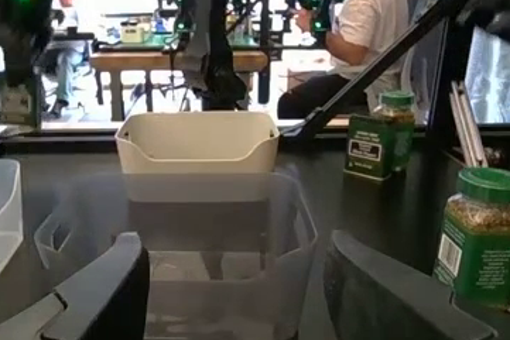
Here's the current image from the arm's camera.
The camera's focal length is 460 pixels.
Which side would I find the green-lidded jar near (485, 223) on relative to my fingers, left or right? Reply in plain English.
To center on the green-lidded jar near (485, 223), the arm must translate right.

Quick one: fingertip distance to the green label near (478, 260), in centimetres? Roughly is fine. Reply in plain English.
From the end effector fingertips to the green label near (478, 260) it is 34 centimeters.

Q: lateral offset of the green lid near (488, 185) from the end effector's fingertips. I need it in centimetres. Roughly is fine. Reply in plain English.
The lateral shift required before the jaws line up with the green lid near (488, 185) is 22 centimeters to the right.

